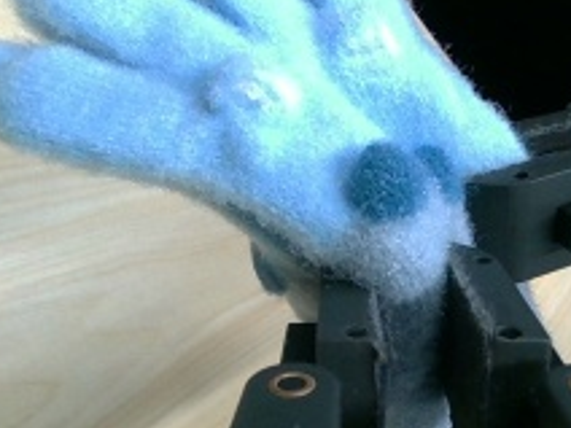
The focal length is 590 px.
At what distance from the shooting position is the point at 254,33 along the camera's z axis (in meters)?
0.092

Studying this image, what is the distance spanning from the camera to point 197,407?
22.0 centimetres

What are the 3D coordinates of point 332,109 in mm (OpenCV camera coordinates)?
(7, -16, 89)

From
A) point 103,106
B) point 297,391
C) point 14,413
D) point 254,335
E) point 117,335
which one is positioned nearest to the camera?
point 297,391

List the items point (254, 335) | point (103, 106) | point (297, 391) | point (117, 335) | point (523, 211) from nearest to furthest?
point (297, 391) < point (103, 106) < point (523, 211) < point (117, 335) < point (254, 335)

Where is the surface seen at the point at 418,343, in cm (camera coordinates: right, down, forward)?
(2.0, 1.9, 8.5)

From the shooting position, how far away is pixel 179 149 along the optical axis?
3.20 inches

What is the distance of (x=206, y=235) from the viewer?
26.7 cm

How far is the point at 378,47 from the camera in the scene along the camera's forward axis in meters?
0.092

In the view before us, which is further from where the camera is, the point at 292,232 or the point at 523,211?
the point at 523,211

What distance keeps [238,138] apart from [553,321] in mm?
392

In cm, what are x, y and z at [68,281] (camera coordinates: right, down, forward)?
(-7.7, 2.5, 22.0)

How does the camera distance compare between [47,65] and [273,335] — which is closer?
[47,65]

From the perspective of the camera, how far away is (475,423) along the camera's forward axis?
69 mm

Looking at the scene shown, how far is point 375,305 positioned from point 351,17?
0.149 ft

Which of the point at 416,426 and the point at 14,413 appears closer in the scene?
the point at 416,426

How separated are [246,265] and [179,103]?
19.1 cm

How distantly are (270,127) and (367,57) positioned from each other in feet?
0.071

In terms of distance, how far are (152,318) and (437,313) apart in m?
0.165

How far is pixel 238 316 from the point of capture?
9.96 inches

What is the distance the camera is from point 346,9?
94 mm

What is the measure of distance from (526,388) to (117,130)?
2.41 inches

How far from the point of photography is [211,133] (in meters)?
0.082
